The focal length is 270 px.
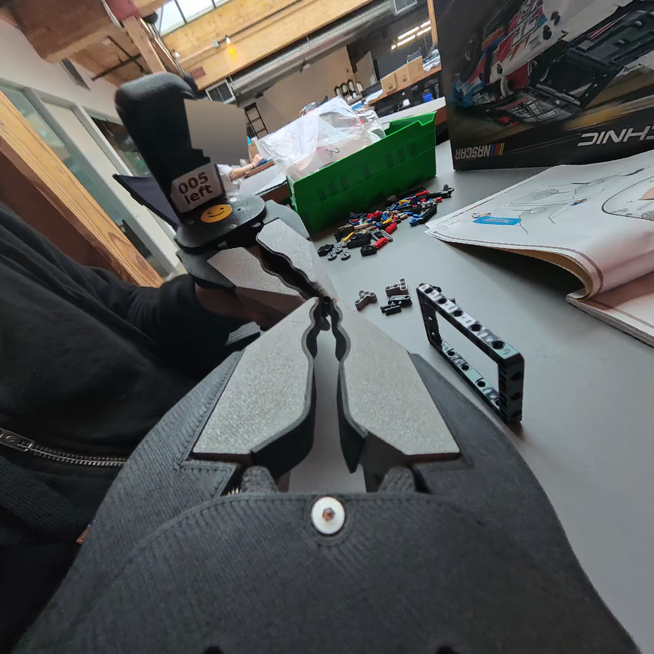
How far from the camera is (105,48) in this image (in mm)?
4249

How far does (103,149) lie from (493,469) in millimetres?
5622

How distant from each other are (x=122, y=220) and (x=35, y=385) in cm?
467.0

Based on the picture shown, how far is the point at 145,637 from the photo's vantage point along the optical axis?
3.7 cm

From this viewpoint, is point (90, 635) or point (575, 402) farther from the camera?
point (575, 402)

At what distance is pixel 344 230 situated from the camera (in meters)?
0.486

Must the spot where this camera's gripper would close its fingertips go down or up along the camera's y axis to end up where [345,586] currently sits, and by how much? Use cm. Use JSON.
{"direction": "down", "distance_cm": 5.3}

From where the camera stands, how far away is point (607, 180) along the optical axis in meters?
0.262

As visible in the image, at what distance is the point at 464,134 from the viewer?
466 millimetres

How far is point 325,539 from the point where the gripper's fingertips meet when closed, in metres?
0.117

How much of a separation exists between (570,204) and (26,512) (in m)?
0.448

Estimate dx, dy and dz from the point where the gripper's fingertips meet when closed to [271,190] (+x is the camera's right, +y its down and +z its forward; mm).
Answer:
(-139, -329, 535)

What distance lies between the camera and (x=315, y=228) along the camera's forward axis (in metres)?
0.556

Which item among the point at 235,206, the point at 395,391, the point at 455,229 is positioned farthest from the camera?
the point at 455,229

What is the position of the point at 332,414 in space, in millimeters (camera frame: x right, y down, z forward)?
(4, 67, 211)

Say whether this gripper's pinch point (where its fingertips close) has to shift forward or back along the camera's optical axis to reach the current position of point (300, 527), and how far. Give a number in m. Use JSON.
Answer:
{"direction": "back", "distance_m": 0.105}

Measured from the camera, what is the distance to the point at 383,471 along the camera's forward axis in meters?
0.070

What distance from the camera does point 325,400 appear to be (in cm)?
22.4

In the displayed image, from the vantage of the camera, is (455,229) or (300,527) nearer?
(300,527)

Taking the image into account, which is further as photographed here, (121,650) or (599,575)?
(599,575)

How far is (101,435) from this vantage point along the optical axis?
0.647 feet

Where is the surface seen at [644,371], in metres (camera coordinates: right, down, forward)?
(0.175, 0.025, 0.151)

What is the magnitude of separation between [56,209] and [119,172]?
4.649 m

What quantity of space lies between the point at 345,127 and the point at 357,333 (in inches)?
25.17

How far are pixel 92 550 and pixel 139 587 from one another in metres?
0.015

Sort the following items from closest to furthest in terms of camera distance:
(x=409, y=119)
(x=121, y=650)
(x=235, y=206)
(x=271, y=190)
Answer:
(x=121, y=650) < (x=235, y=206) < (x=409, y=119) < (x=271, y=190)

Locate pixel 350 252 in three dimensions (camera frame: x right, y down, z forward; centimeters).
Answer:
(3.7, -11.6, 42.6)
